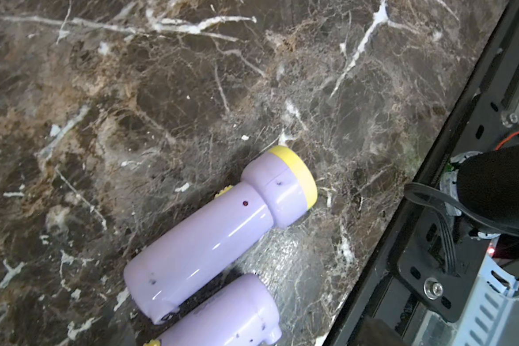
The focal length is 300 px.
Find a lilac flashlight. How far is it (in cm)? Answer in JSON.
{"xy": [273, 194], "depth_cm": 17.6}
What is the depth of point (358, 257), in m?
0.233
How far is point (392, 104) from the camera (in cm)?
26.7
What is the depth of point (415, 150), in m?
0.266
